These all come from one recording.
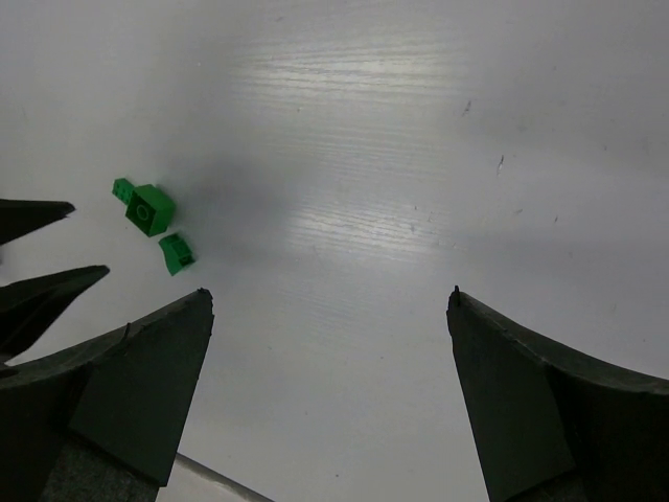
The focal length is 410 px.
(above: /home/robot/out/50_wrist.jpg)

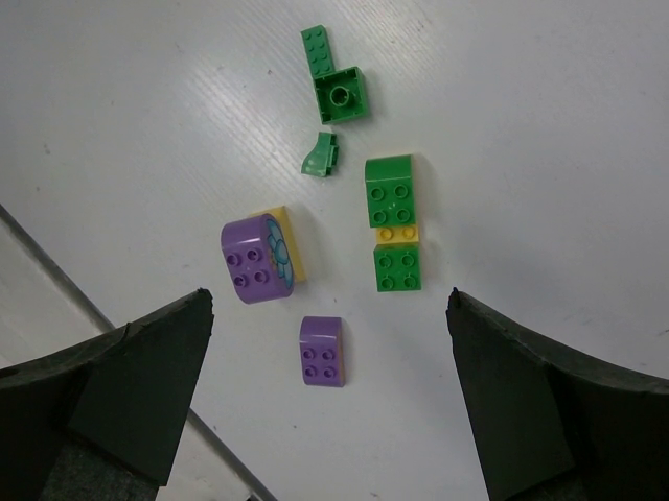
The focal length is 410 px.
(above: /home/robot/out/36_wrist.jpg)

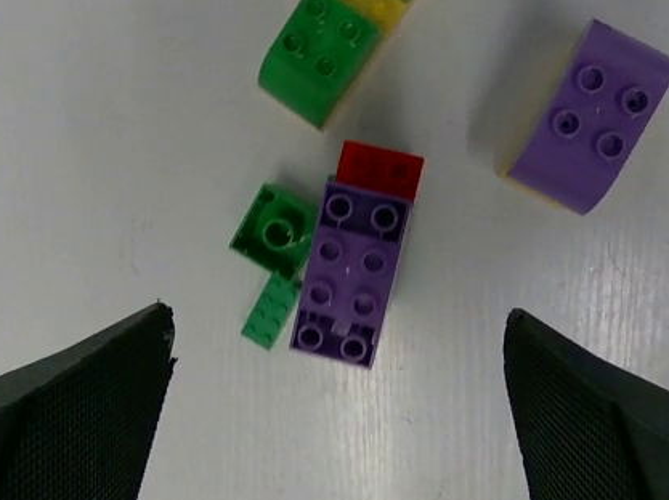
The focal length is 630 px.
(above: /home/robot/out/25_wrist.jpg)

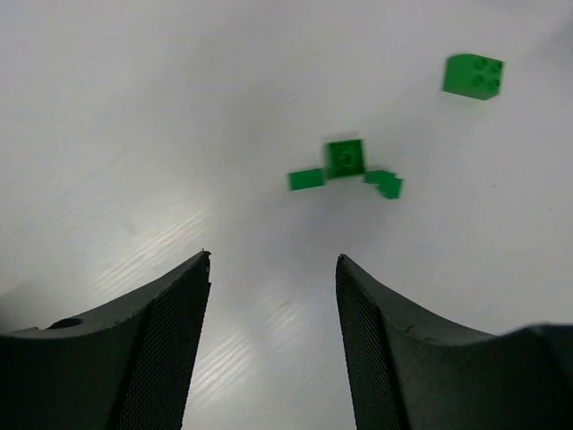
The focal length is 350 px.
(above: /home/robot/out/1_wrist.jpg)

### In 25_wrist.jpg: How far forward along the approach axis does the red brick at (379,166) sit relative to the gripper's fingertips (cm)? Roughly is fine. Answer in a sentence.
Moving straight along its axis, the tool tip reaches the level of the red brick at (379,166) after 9 cm.

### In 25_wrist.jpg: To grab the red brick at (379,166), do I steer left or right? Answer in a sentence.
Aligning the TCP with the red brick at (379,166) requires a shift to the right.

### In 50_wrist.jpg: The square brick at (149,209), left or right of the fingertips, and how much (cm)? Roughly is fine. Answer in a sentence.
The off-center distance of the square brick at (149,209) from the gripper centerline is 16 cm left.

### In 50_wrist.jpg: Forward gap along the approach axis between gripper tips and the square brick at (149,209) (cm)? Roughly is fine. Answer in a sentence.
Along the tool axis, the square brick at (149,209) sits beyond the tool tip by 16 cm.

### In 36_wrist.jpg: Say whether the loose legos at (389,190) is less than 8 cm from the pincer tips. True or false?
false

